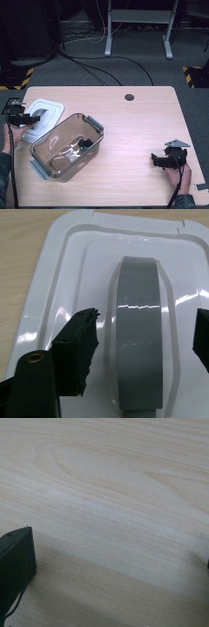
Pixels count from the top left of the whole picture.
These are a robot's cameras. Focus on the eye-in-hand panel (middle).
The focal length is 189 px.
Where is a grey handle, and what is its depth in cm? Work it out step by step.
Location: (138, 335)
Endpoints: (116, 334), (161, 334)
Size in the image = 161 - 116 = 45 px
Physical size ≈ 2.3 cm
Distance = focal length × physical size / size in the image = 189 × 2.3 / 45 = 9.7 cm
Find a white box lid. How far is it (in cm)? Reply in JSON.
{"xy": [77, 287], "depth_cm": 15.4}
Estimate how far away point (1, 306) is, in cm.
14.3
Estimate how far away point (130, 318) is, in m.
0.099
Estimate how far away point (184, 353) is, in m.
0.144
